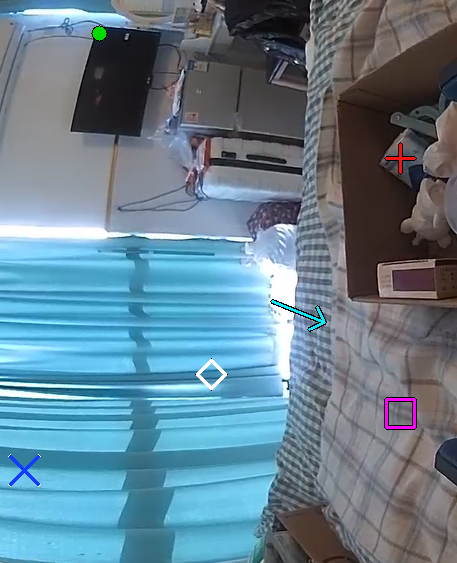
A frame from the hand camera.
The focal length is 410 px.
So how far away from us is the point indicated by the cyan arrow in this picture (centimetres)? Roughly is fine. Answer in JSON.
{"value_cm": 63}

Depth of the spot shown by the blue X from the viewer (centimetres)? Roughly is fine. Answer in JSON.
{"value_cm": 129}

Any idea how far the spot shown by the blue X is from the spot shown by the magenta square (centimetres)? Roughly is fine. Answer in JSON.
{"value_cm": 144}

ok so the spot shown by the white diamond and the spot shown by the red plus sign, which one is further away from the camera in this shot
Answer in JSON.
{"value": "spot shown by the white diamond"}

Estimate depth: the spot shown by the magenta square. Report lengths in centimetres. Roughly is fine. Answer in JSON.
{"value_cm": 42}

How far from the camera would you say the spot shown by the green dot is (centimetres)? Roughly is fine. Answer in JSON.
{"value_cm": 216}

